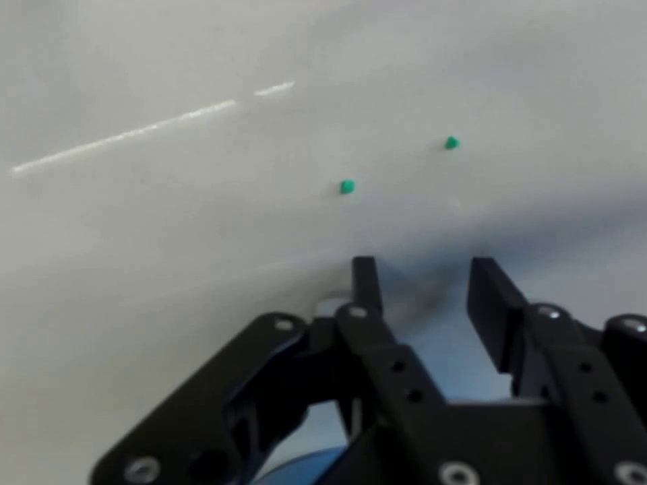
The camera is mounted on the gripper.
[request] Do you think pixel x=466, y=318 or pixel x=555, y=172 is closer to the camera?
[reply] pixel x=555, y=172
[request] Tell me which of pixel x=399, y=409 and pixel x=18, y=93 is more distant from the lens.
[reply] pixel x=18, y=93
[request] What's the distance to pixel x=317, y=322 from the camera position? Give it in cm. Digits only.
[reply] 12.9
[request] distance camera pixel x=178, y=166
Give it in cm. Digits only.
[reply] 15.6
